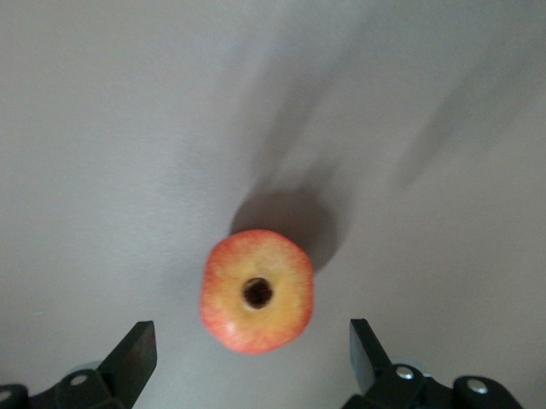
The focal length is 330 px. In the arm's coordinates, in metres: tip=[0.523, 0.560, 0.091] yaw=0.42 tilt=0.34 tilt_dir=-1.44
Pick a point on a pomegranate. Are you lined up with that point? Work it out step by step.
Pomegranate: pixel (256, 289)
Spot straight below the gripper: (260, 288)
Error right in the picture ≈ -0.002 m
Error up in the picture ≈ -0.001 m
Picture right, in the arm's axes = (cos(yaw), sin(yaw)) = (cos(0.42), sin(0.42)) = (0.913, 0.408)
Picture up, in the arm's axes = (-sin(yaw), cos(yaw)) = (-0.408, 0.913)
Move = error right × picture right + error up × picture up = -0.002 × (0.913, 0.408) + (-0.001) × (-0.408, 0.913) = (-0.001, -0.002) m
Target = tip + move = (0.523, 0.560) + (-0.001, -0.002) = (0.522, 0.558) m
Distance to move = √((-0.001)² + (-0.002)²) = 0.002 m
Lined up (within 0.02 m)? 0.002 < 0.02, so yes
